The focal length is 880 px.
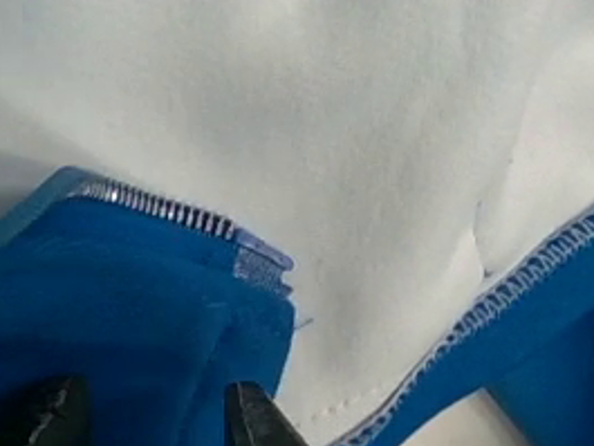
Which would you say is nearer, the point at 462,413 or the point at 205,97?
the point at 205,97

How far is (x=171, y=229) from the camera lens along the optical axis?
0.147 metres

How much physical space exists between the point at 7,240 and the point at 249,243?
0.046 meters

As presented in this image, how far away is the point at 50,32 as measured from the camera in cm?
12.6

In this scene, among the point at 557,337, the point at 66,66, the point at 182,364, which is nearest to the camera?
the point at 66,66

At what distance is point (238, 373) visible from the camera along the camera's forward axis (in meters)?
0.161

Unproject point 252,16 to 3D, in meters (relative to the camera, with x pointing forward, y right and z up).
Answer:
(0.142, -0.007, 0.032)

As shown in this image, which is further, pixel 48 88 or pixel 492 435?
pixel 492 435

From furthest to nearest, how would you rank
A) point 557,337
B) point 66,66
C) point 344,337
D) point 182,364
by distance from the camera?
point 557,337 → point 344,337 → point 182,364 → point 66,66

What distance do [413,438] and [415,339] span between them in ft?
0.185

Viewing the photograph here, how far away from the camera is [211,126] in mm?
147

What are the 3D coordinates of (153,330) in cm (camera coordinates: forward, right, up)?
(14.7, -2.4, -1.8)

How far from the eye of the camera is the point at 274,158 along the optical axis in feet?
0.512

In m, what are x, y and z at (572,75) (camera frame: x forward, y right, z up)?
(0.198, 0.057, 0.031)

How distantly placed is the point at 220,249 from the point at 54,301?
32mm

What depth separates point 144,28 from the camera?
0.439ft

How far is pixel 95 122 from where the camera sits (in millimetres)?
136

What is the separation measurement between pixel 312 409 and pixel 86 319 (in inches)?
2.32

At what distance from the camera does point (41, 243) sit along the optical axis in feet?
0.434

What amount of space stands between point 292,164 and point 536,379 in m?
0.111

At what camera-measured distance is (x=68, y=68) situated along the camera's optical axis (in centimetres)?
13.0

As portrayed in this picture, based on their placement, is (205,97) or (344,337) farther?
(344,337)
